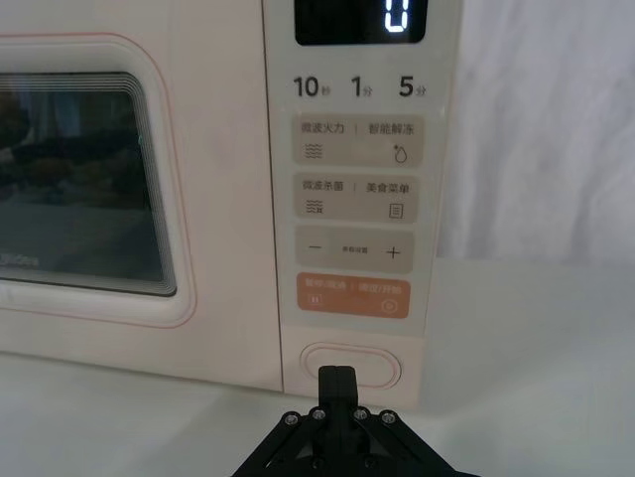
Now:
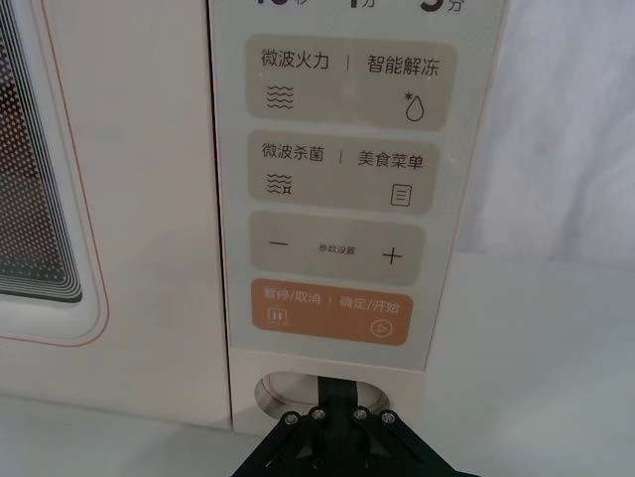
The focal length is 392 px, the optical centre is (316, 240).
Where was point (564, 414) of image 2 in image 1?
[552, 386]
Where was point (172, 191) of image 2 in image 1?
[242, 213]
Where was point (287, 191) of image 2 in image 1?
[319, 211]
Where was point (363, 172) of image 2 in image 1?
[370, 196]
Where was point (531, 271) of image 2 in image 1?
[535, 274]
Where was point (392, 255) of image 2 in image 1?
[393, 252]
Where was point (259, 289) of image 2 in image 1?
[302, 280]
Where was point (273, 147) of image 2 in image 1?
[310, 183]
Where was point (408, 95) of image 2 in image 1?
[395, 147]
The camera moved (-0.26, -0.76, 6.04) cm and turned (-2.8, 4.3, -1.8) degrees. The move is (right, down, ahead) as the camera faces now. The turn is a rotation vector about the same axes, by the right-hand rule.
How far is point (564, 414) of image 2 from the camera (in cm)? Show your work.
Match in image 1: (552, 386)
Lens distortion: small
With the camera's turn undone = (552, 386) rotated by (2.8, -4.3, 1.8) degrees = (506, 366)
Parallax in x = 506 - 564 = -58 px
Pixels from centre = 506 - 316 = 190 px
Depth = (focal length * move right - pixels from centre * move ahead) / parallax = (392 * (-0.26) - 190 * 6.04) / (-58) = (-101.92 - 1147.6) / (-58) = -1249.52 / (-58) = 21.5 cm
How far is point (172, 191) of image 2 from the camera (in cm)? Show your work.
Match in image 1: (242, 213)
Lens distortion: small
With the camera's turn undone = (242, 213) rotated by (2.8, -4.3, 1.8) degrees = (212, 190)
Parallax in x = 212 - 172 = 40 px
Pixels from centre = 212 - 316 = -104 px
Depth = (focal length * move right - pixels from centre * move ahead) / parallax = (392 * (-0.26) - (-104) * 6.04) / 40 = (-101.92 - (-628.16)) / 40 = 526.24 / 40 = 13.2 cm
